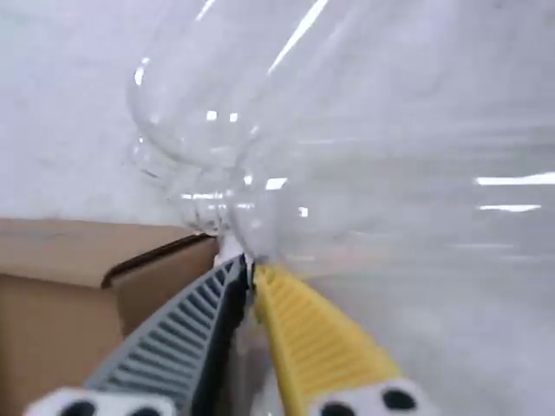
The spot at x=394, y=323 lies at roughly 14.1 cm from the camera.
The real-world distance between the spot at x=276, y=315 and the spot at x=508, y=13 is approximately 11.7 cm.
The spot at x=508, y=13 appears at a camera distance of 12.2 cm.
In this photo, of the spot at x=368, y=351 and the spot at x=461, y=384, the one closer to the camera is the spot at x=368, y=351.
